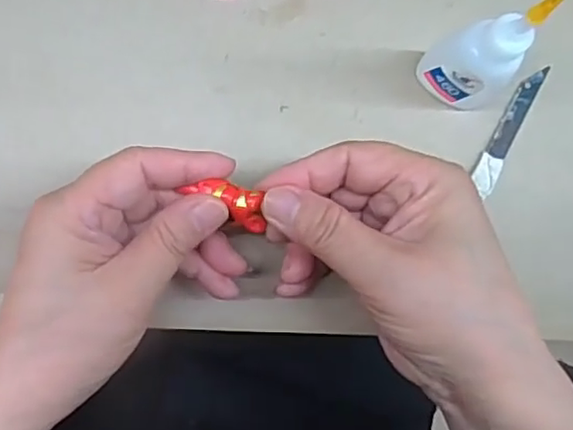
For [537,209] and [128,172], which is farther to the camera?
[537,209]

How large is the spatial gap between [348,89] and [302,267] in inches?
3.80

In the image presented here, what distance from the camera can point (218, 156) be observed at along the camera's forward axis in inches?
9.46

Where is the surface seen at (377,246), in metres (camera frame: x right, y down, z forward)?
(0.030, 0.011, 0.223)

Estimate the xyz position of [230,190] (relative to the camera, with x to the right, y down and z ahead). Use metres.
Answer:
(-0.024, -0.010, 0.237)

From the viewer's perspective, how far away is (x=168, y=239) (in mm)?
227

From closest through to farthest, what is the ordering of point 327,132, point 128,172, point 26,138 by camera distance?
point 128,172, point 26,138, point 327,132

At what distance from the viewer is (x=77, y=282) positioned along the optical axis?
0.210 m

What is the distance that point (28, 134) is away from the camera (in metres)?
0.262

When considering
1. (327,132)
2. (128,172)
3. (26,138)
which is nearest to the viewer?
(128,172)

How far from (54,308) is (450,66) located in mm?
196

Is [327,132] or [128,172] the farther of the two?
[327,132]

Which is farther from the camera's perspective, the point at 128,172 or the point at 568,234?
the point at 568,234

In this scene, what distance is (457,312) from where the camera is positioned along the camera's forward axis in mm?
223

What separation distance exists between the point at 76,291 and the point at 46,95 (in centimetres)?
10.5

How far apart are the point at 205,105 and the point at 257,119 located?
1.01 inches

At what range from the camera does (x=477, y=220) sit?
0.235 meters

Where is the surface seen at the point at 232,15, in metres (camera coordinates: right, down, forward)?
(-0.027, -0.097, 0.287)

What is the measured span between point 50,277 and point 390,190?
13.2cm

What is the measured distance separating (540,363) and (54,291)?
0.174 meters

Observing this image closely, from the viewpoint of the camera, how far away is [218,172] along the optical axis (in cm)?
24.1

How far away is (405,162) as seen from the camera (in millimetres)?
240

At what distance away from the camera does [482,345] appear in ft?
0.738
